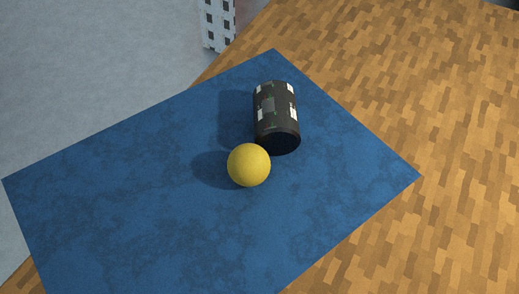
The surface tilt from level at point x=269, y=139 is 90 degrees.
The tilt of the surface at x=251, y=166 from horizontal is 37 degrees.
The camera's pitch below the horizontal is 55 degrees.
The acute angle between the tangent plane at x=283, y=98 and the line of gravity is 74 degrees.
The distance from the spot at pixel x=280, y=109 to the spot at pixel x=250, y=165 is 4.1 in.
